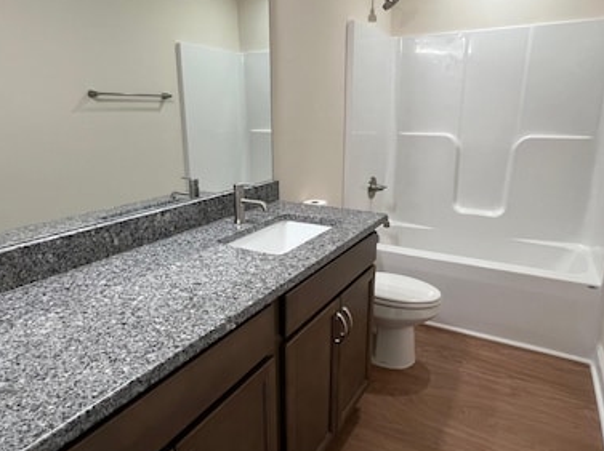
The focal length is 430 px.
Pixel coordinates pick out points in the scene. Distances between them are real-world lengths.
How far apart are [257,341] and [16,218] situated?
69cm

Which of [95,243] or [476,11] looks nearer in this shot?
[95,243]

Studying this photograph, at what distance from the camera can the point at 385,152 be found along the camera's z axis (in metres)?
3.17

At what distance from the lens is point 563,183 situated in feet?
9.16

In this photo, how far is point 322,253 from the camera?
128cm

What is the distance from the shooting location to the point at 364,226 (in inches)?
62.4

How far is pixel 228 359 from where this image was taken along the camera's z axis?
942 mm

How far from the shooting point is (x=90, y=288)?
1054 millimetres

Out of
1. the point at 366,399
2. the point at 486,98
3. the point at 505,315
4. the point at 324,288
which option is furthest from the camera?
the point at 486,98

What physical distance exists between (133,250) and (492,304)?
1.97 m

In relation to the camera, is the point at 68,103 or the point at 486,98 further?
the point at 486,98

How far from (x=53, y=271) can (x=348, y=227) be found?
36.8 inches

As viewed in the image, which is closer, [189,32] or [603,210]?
[189,32]

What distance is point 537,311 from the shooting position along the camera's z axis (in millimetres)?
2320

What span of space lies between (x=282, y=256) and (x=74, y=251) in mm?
578

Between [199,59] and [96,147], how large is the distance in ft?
1.79

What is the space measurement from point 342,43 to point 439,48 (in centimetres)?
96

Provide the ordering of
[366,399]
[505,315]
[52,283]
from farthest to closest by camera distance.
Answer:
[505,315], [366,399], [52,283]

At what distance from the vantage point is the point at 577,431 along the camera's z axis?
1.81m

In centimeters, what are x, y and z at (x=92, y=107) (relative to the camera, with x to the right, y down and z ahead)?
(-60, -34, 121)

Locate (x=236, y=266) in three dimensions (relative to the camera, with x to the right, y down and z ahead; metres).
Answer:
(-0.18, 0.11, 1.19)

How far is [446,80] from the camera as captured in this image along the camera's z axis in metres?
3.00

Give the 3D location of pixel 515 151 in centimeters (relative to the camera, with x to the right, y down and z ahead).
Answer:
(144, -51, 289)
